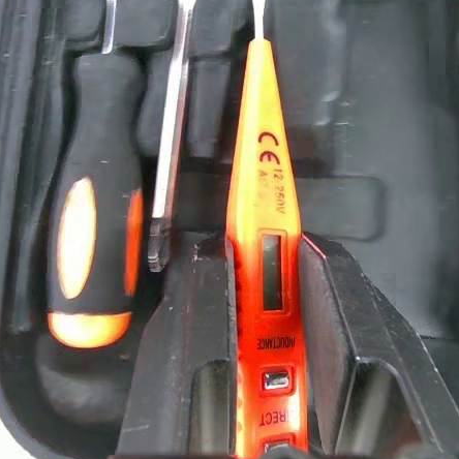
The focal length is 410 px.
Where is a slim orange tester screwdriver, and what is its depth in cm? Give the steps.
Location: (259, 275)
Edge pixels: (227, 221), (300, 218)
Size in pixels = √((300 − 227)² + (221 − 218)²) = 73 px
True size ≈ 1.7 cm
Depth = focal length × true size ÷ size in pixels = 410 × 1.7 ÷ 73 = 9.5 cm
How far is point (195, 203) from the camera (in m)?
0.12
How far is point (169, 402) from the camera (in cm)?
5.5
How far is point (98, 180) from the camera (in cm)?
11.2
